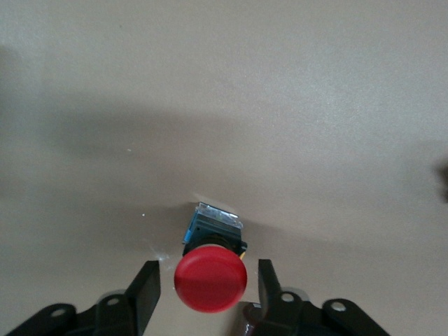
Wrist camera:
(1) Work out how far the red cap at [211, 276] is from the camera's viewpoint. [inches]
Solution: Roughly 5.4in.
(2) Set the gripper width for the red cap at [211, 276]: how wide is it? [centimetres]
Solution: It measures about 3.7cm.
